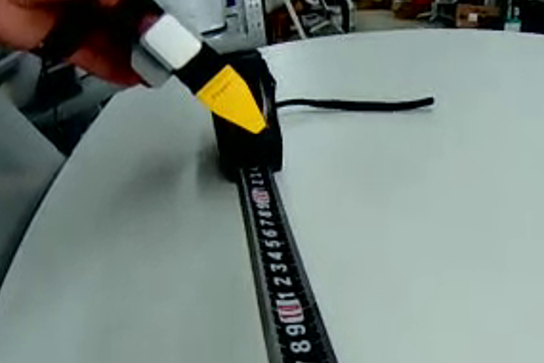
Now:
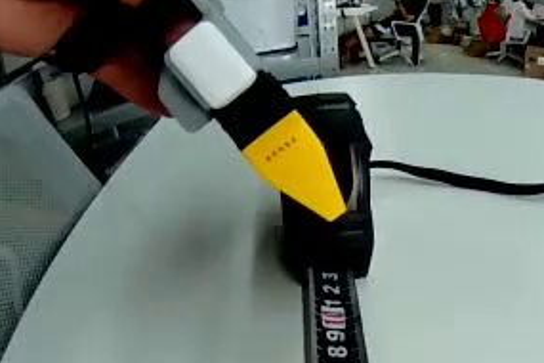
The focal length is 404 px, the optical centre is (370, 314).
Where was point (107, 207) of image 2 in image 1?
[76, 169]
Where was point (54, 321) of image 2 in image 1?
[45, 248]
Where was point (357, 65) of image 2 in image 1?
[289, 39]
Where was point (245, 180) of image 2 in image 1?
[193, 124]
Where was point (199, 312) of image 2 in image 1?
[160, 213]
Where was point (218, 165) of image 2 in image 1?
[165, 124]
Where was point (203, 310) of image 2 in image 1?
[163, 212]
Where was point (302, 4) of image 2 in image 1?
out of view
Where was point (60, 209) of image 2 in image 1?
[35, 178]
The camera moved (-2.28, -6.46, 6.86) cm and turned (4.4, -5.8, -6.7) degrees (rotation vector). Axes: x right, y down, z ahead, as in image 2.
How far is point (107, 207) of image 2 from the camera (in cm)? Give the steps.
Match in image 1: (76, 169)
Lens distortion: too large to triangulate
Estimated depth ≈ 29.7 cm
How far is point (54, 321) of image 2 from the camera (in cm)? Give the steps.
Match in image 1: (45, 248)
Lens distortion: too large to triangulate
Estimated depth ≈ 19.7 cm
